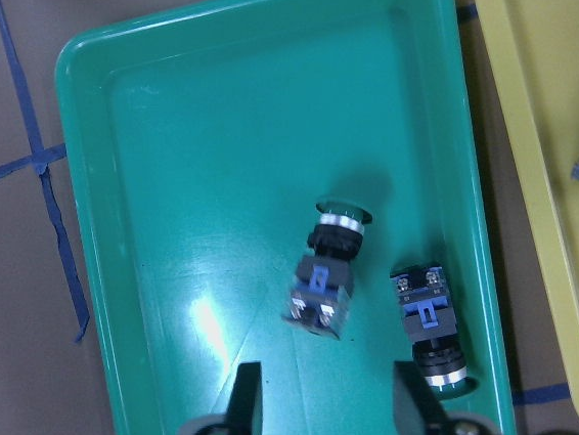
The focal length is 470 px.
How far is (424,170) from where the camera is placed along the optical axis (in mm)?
293

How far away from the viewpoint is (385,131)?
29.6cm

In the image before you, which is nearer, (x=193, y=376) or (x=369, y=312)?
(x=369, y=312)

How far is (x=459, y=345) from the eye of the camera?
0.872 feet

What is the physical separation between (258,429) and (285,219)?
0.190 m

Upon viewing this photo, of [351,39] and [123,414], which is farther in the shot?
[123,414]

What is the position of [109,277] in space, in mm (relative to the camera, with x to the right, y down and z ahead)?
(-121, 41, 321)

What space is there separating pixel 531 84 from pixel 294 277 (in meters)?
0.187

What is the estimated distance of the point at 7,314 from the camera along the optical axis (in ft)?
1.190

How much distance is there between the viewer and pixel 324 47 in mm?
300

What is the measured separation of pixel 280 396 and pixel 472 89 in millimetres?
234

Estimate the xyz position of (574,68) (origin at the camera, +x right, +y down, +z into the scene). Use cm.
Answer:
(16.6, -8.7, 27.2)

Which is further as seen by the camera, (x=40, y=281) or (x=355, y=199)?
(x=40, y=281)

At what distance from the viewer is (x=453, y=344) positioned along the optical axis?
0.264 metres

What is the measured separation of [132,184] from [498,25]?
0.250 meters

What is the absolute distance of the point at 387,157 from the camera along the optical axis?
0.297 m

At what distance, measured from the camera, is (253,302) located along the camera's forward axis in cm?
32.1

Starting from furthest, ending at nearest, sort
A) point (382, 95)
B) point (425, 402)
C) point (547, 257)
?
point (382, 95) > point (547, 257) > point (425, 402)

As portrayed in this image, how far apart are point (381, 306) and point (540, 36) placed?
0.189 m

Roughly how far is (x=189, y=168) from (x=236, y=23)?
0.099 metres

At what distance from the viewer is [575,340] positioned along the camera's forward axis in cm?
25.9

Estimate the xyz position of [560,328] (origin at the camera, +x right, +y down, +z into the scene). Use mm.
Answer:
(150, 61, 260)

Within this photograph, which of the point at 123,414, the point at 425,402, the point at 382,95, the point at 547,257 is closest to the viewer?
the point at 425,402
